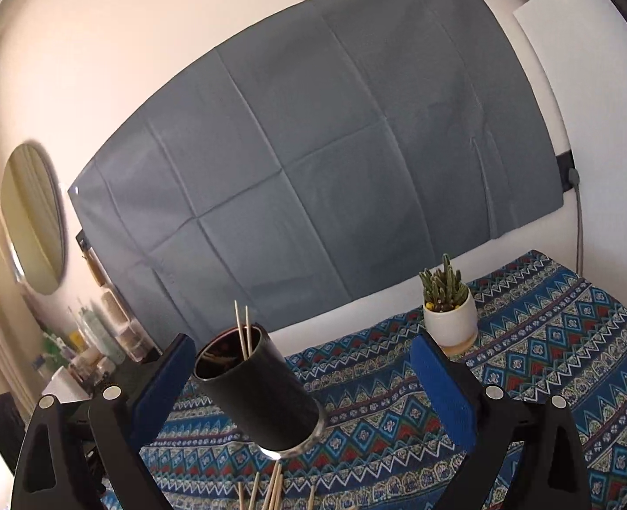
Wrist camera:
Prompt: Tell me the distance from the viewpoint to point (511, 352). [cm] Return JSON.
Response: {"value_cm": 26.6}

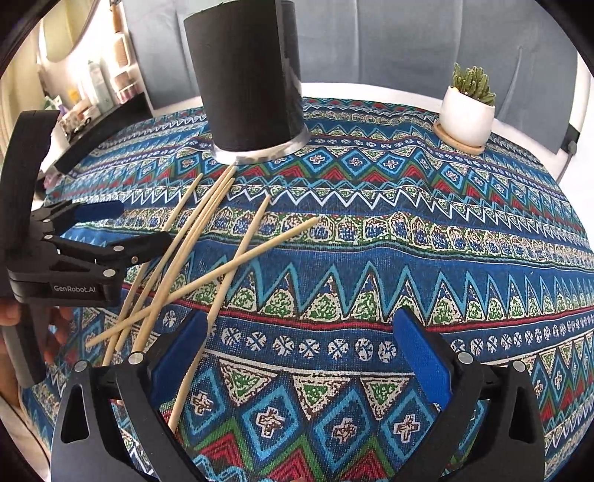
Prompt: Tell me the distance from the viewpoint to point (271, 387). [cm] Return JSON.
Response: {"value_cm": 9.8}

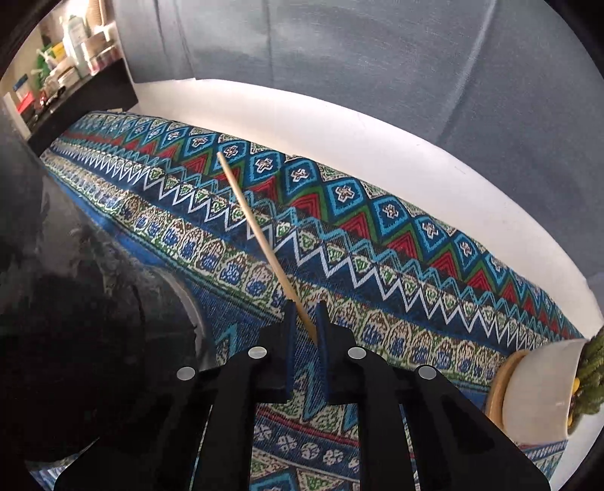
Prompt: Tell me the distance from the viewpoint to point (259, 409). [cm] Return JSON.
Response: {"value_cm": 9.9}

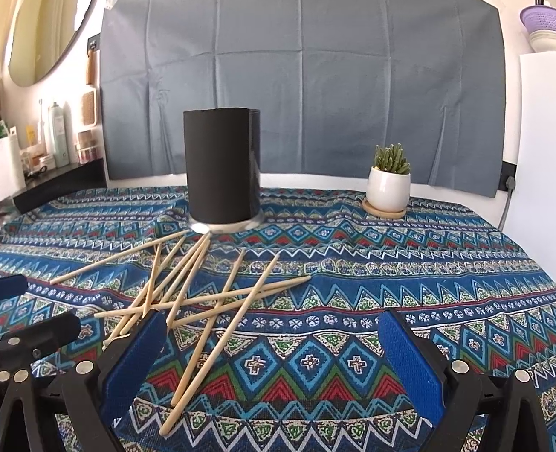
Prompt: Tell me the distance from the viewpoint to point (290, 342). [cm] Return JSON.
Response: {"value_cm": 18.0}

